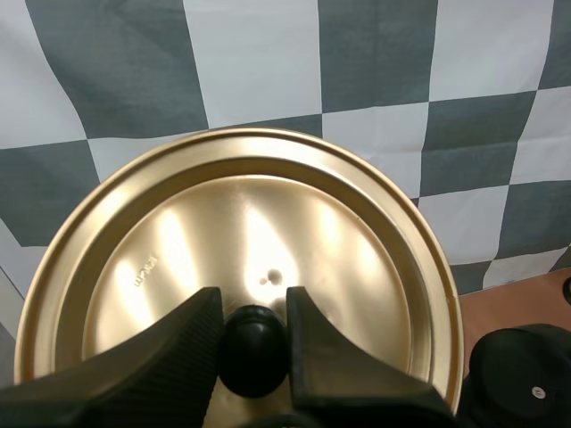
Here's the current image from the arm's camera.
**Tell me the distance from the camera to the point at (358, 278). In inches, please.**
~6 in

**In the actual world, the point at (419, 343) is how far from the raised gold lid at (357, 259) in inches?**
~2 in

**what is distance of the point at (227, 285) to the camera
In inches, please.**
~6 in

